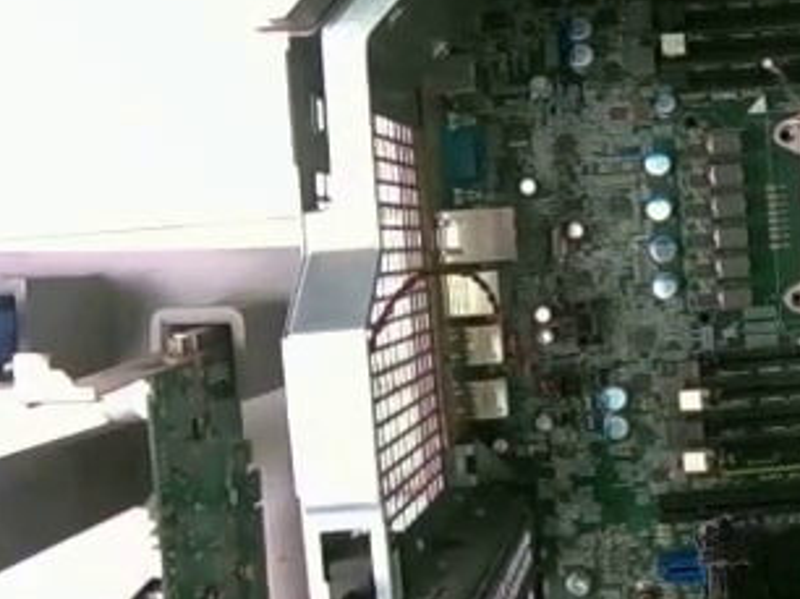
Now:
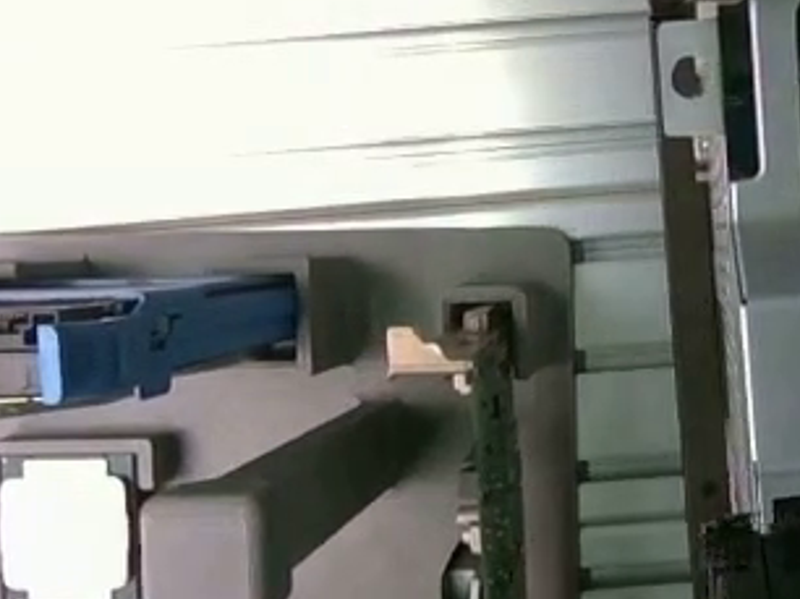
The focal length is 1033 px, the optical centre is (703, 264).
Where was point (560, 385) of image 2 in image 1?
hidden
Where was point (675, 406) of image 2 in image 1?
hidden
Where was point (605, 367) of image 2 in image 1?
hidden
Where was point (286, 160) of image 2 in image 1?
[39, 179]
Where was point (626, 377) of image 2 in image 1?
hidden
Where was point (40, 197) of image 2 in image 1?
out of view
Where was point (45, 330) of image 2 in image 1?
out of view
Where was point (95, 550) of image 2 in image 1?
out of view
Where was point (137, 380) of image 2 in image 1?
out of view
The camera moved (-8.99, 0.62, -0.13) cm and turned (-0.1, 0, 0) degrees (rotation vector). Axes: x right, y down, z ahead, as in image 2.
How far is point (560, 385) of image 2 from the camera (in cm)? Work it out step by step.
Same point in image 1: hidden, so can't triangulate
Depth by eye ~ 36.8 cm
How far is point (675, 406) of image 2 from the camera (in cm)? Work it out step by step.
Same point in image 1: hidden, so can't triangulate
Depth by eye ~ 37.1 cm
